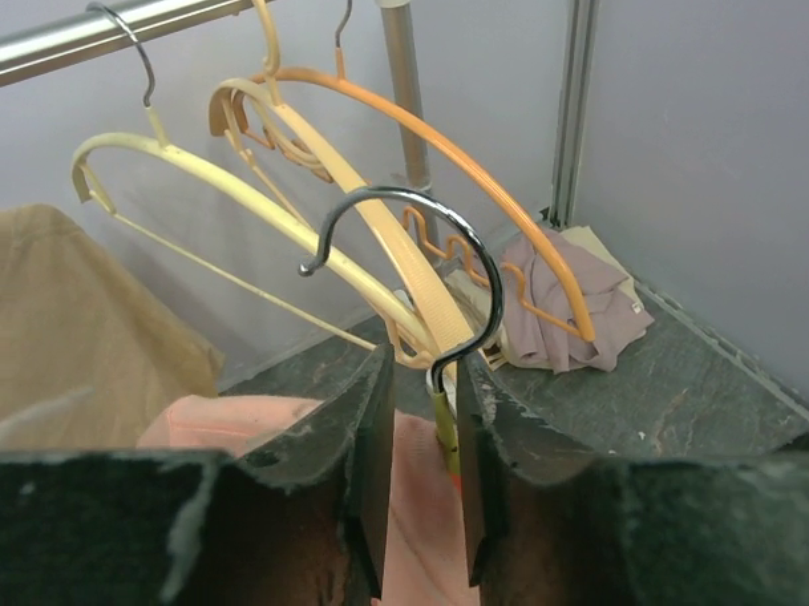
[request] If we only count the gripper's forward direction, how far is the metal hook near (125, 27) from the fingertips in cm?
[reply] 18.7 centimetres.
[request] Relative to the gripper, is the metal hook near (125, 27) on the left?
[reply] Yep.
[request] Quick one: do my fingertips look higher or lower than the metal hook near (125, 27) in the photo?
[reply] Lower.
